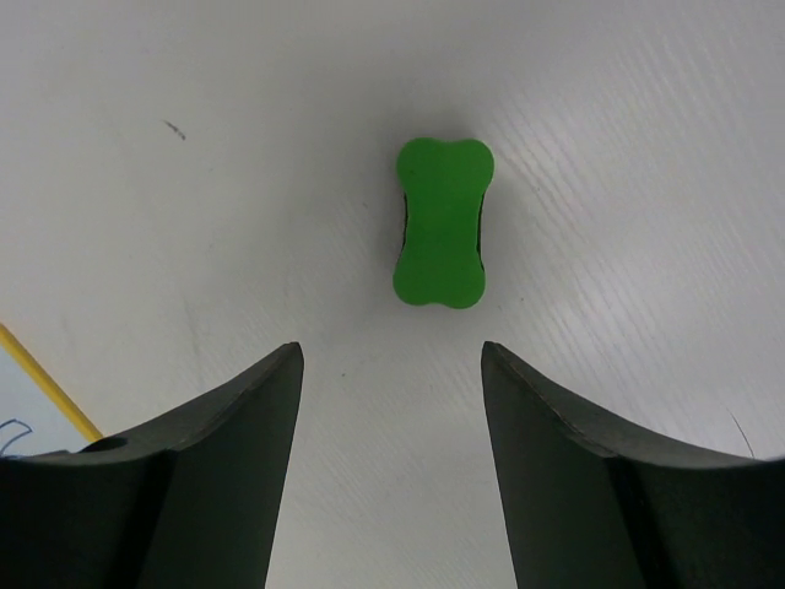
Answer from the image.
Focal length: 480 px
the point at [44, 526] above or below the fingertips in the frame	Below.
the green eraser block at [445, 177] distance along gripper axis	3 inches.
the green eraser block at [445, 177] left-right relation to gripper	Right.
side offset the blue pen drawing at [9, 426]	9 inches to the left.
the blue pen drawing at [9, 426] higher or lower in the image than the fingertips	Lower.
